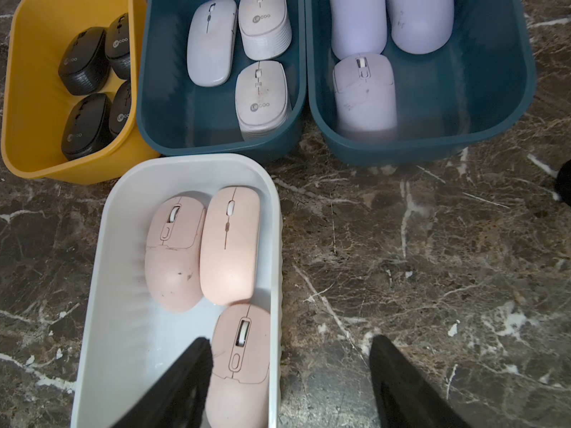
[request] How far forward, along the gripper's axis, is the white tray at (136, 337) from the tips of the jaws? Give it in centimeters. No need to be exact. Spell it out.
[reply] ten centimetres
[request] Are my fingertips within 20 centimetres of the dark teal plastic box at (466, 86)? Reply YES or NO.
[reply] NO
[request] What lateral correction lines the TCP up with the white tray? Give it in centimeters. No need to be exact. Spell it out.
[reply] left: fifteen centimetres
